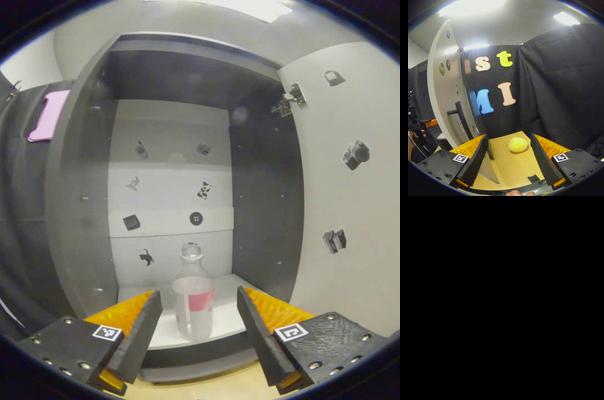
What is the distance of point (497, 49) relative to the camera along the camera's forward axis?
1043mm

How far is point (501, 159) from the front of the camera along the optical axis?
1.783ft

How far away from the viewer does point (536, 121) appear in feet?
3.333

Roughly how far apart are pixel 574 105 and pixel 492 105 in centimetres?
85.7

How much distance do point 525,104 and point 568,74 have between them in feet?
2.107

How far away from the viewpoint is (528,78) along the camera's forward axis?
1032 millimetres

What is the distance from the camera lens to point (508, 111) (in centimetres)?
103.3

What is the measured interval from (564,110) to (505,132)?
2.432 ft

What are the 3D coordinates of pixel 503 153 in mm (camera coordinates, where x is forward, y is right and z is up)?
(611, -27, -547)

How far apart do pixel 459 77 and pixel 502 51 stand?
948 millimetres

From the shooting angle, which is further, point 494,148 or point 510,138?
point 510,138

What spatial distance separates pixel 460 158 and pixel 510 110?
98.9cm

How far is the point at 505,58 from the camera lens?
1.061 metres

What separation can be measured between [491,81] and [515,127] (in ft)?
2.303

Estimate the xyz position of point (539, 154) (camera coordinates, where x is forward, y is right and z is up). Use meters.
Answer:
(0.085, 0.043, -0.084)

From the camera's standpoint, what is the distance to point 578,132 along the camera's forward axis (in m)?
0.560

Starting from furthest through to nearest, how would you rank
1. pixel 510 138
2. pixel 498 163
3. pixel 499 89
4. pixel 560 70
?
pixel 499 89 > pixel 510 138 > pixel 560 70 > pixel 498 163

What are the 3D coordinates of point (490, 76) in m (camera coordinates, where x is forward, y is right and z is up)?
(0.999, -0.180, 0.296)

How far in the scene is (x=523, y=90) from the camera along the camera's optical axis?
1062mm

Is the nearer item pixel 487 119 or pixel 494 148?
pixel 494 148

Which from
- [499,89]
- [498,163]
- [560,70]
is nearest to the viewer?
[498,163]

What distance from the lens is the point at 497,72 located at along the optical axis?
102.2cm

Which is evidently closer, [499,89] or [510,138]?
[510,138]
